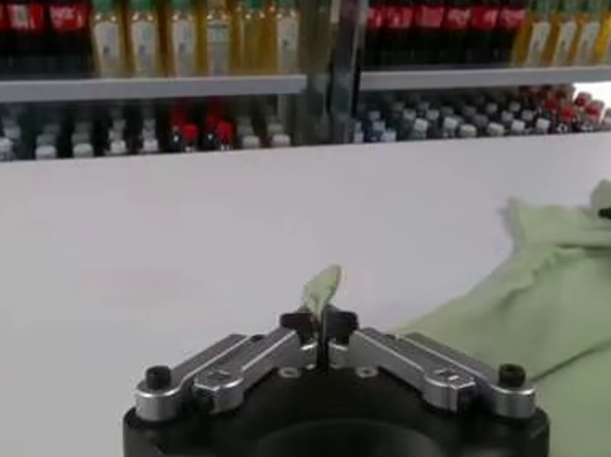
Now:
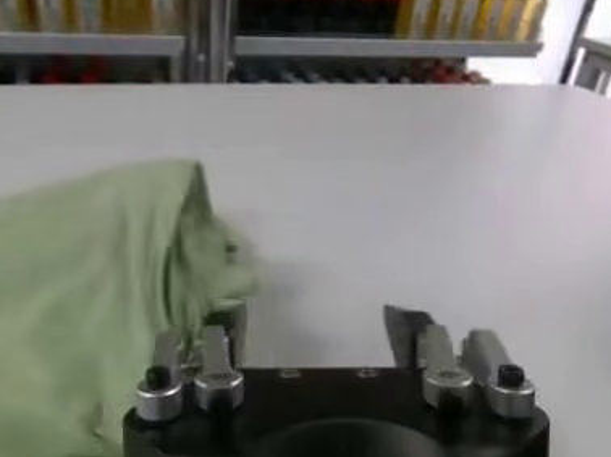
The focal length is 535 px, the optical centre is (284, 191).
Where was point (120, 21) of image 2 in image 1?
[247, 63]
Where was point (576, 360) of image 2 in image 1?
out of view
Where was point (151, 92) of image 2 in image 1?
[330, 157]
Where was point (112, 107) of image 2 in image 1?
[302, 175]
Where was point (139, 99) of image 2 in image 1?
[323, 165]
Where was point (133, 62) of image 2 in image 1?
[249, 97]
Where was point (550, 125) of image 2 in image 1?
out of view
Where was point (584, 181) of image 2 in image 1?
out of view
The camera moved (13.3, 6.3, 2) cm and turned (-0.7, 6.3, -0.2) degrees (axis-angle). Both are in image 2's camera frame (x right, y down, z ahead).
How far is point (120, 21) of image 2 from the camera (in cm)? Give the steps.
Same point in image 1: (247, 63)
Lens distortion: small
Without the rotation = (247, 63) rotated by (0.7, -6.3, 0.2) degrees = (187, 54)
Parallax in x = 187 - 120 = 67 px
Pixels from centre = 187 - 284 = -97 px
Depth = (focal length * move right - pixels from centre * move ahead) / parallax = (535 * 13.3 - (-97) * 2) / 67 = (7115.5 - (-194)) / 67 = 7309.5 / 67 = 109.1 cm
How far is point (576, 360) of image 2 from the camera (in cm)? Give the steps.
Same point in image 1: out of view, so can't triangulate
Depth by eye ~ 29.9 cm
